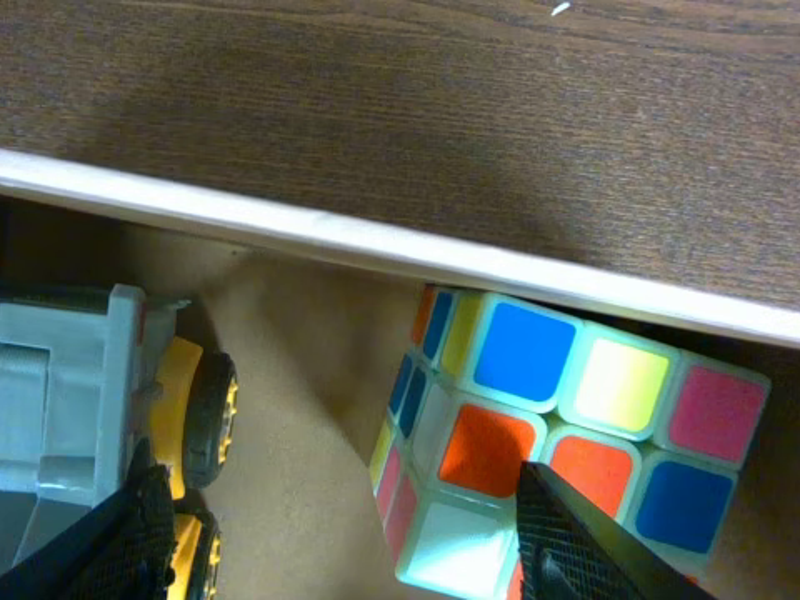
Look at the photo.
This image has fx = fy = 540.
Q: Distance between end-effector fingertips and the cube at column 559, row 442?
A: Approximately 4.8 cm.
